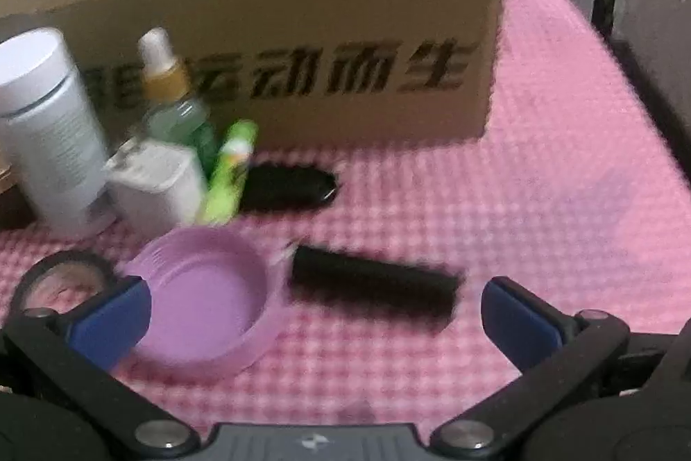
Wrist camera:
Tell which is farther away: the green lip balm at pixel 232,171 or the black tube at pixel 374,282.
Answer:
the green lip balm
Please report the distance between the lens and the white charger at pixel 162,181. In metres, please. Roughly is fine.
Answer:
0.24 metres
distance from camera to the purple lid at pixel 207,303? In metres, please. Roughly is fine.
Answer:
0.24 metres
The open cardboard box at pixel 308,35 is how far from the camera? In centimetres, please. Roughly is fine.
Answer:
26 centimetres
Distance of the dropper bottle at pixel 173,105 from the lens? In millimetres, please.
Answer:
254 millimetres
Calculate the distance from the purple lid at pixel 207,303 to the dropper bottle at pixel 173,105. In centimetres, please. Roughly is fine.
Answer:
10 centimetres
